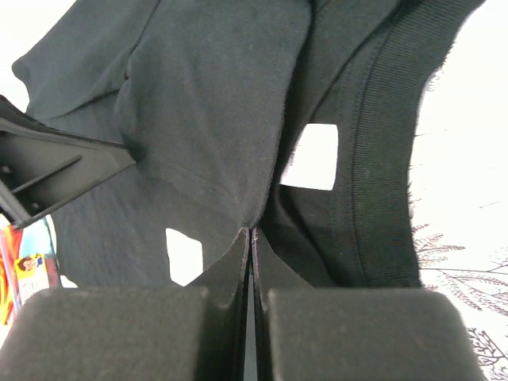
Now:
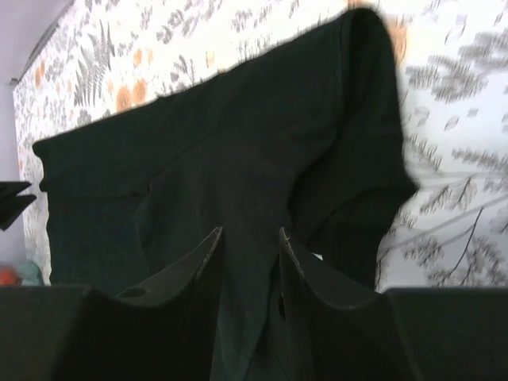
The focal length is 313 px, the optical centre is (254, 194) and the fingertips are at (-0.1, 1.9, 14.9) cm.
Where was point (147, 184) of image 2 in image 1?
[123, 68]
